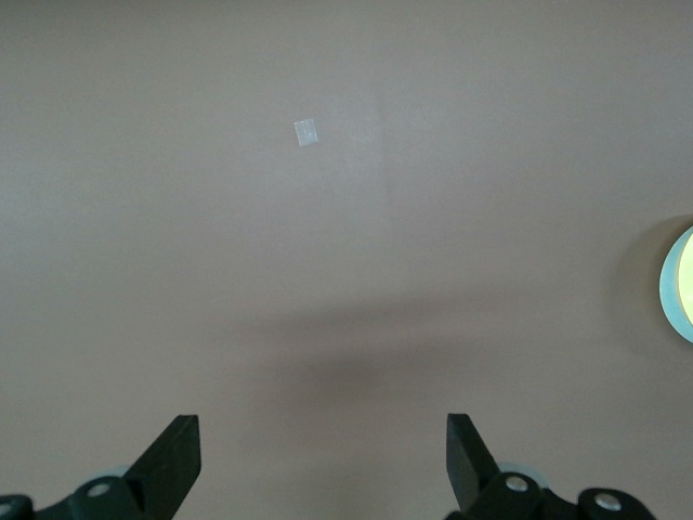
What's the range from the camera to the surface at (357, 83)?
Around 0.511m
What is the distance between the camera and the table near (323, 434)?
Around 0.575m
Tell me if the surface at (513, 83) is beyond 1m from the camera. (yes/no)
No
The surface at (140, 320) and the table near (323, 434): distance?
Around 0.293m
I'd like to know the distance between the surface at (549, 164) and the surface at (415, 274).
Around 0.215m
